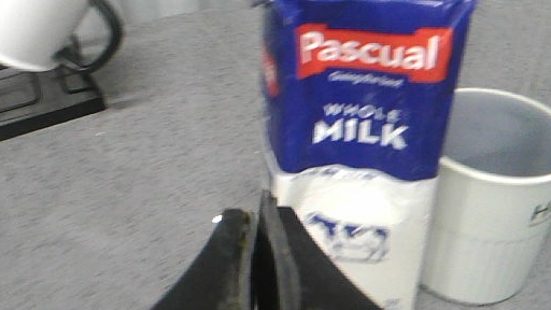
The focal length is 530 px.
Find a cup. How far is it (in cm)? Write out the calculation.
Location: (513, 152)
Edges: (479, 304), (525, 97)
Size in the image = sqrt((525 - 479)**2 + (304 - 97)**2) = 212 px
Actual size ~ 11.8 cm
Depth = focal length * actual size / size in the image = 530 * 11.8 / 212 = 29.5 cm
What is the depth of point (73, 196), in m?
0.386
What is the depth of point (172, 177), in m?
0.399
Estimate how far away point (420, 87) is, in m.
0.191
